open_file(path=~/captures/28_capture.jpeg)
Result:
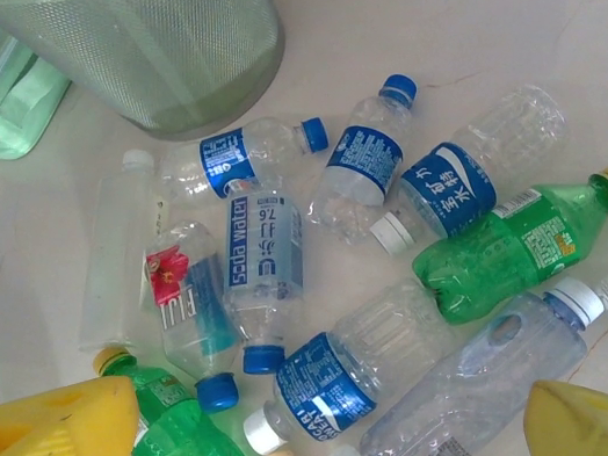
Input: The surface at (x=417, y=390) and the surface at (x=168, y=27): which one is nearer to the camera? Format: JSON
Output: {"result": "surface at (x=417, y=390)"}
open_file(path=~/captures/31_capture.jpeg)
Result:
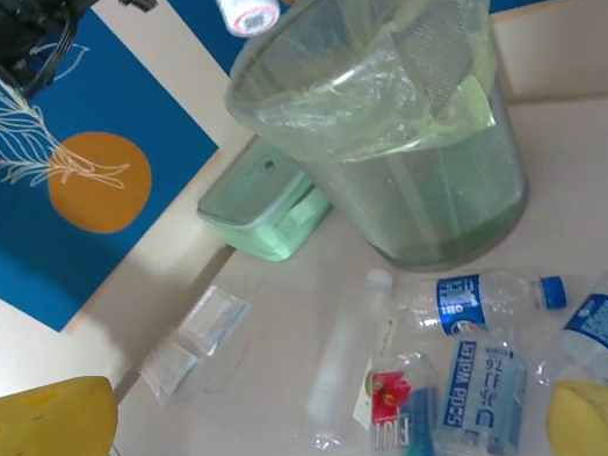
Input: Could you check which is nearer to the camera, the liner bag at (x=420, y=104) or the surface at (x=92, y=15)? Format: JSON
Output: {"result": "liner bag at (x=420, y=104)"}
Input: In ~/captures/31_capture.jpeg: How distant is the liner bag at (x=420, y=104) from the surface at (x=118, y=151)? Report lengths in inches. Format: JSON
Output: {"result_in": 21.9}
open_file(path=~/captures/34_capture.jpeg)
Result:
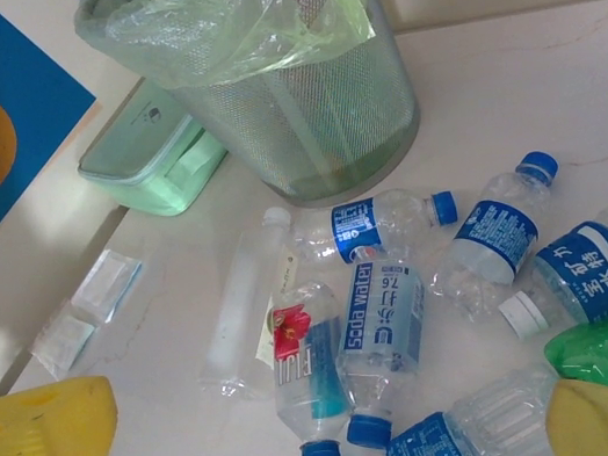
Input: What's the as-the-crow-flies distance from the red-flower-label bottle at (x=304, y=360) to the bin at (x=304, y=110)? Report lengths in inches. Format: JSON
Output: {"result_in": 8.7}
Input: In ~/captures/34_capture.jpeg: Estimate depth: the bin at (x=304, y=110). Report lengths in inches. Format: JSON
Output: {"result_in": 16.6}
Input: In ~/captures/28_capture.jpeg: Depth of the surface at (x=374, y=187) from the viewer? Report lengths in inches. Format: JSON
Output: {"result_in": 14.1}
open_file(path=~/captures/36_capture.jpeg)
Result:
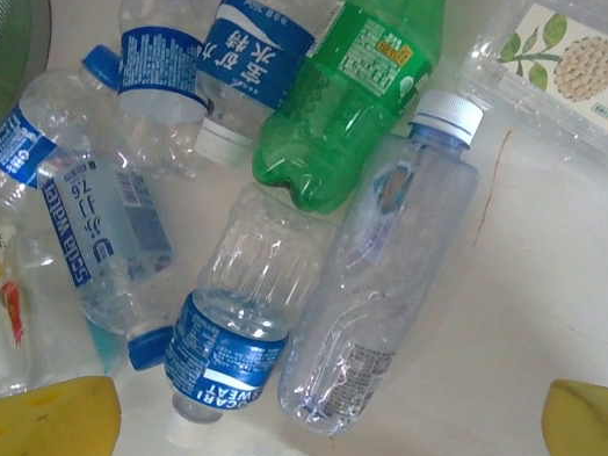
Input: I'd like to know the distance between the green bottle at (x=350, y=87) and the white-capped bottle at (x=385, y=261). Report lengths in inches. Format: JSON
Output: {"result_in": 3.4}
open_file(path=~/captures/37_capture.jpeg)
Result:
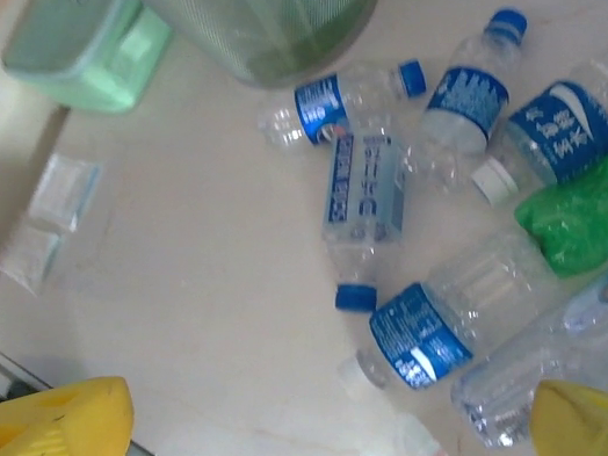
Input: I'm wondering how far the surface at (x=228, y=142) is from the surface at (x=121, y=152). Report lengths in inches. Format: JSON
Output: {"result_in": 7.3}
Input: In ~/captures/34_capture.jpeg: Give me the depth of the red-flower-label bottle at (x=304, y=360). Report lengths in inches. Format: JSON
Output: {"result_in": 14.7}
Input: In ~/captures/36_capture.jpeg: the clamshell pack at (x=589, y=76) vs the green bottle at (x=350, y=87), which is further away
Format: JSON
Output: {"result": "green bottle"}
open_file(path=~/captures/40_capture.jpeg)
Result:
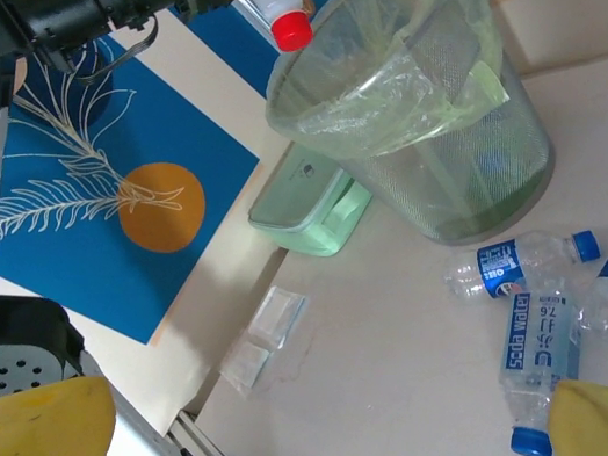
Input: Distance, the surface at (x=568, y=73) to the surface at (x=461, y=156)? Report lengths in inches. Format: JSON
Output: {"result_in": 11.6}
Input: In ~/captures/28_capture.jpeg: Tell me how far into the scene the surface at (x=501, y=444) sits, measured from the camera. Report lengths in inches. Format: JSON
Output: {"result_in": 11.7}
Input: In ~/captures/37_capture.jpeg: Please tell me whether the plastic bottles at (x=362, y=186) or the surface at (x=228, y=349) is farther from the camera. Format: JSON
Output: {"result": "surface at (x=228, y=349)"}
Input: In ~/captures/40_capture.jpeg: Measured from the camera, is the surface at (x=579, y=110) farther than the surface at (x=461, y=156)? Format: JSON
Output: {"result": true}
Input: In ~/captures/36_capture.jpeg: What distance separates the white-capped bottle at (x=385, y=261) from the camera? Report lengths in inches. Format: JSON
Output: {"result_in": 8.5}
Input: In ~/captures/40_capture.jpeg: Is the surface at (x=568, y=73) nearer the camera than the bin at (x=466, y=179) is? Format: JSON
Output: {"result": false}
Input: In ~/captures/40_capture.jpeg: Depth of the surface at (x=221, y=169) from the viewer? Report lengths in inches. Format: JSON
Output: {"result_in": 34.9}
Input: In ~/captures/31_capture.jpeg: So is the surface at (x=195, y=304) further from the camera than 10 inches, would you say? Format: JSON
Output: {"result": true}
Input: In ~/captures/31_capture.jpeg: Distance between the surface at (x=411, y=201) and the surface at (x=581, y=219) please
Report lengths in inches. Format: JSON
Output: {"result_in": 7.4}
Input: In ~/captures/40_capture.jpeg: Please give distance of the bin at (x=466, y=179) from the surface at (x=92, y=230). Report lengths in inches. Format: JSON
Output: {"result_in": 23.3}
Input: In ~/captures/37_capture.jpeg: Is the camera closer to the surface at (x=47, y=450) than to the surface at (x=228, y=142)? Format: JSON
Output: {"result": true}
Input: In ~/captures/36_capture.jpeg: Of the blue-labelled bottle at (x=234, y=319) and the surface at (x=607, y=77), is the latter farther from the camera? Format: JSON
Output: {"result": false}
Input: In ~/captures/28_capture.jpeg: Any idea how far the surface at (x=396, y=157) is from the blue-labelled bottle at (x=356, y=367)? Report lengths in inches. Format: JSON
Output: {"result_in": 6.7}
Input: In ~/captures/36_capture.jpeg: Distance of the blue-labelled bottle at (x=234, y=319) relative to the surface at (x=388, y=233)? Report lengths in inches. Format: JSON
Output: {"result_in": 3.7}
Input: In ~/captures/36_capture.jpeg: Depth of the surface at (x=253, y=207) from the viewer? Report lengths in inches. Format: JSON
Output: {"result_in": 9.5}
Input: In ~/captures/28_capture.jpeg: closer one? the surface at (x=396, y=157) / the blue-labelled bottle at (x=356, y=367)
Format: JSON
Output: {"result": "blue-labelled bottle at (x=356, y=367)"}
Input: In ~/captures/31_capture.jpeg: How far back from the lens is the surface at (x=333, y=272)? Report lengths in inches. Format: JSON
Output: {"result_in": 25.4}
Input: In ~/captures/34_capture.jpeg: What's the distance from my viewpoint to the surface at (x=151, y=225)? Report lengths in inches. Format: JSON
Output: {"result_in": 28.3}
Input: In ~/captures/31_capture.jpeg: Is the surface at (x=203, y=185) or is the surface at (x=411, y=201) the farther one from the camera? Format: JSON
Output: {"result": "surface at (x=203, y=185)"}
